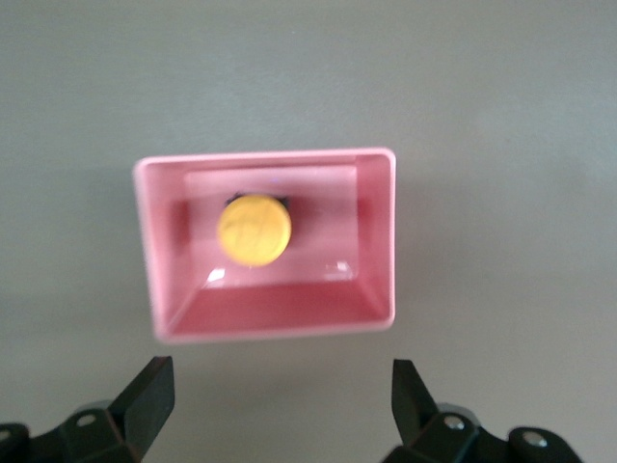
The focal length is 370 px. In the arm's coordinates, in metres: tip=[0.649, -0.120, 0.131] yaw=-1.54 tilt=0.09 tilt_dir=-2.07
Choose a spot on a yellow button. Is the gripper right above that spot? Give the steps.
Yellow button: at (254, 231)
Spot straight below the gripper: (283, 282)
Offset right in the picture: about -0.016 m
Offset up in the picture: about 0.054 m
Picture right, in the arm's axes = (cos(yaw), sin(yaw)) = (cos(-1.54), sin(-1.54)) = (0.031, -1.000)
Picture up, in the arm's axes = (-sin(yaw), cos(yaw)) = (1.000, 0.031)
Move = offset right * picture right + offset up * picture up = -0.016 * (0.031, -1.000) + 0.054 * (1.000, 0.031) = (0.054, 0.018) m
Goal = tip + move = (0.649, -0.120) + (0.054, 0.018) = (0.703, -0.102) m
Length of the move = sqrt(0.054^2 + 0.018^2) = 0.057 m
Lined up (within 0.02 m)? 0.057 >= 0.02, so no
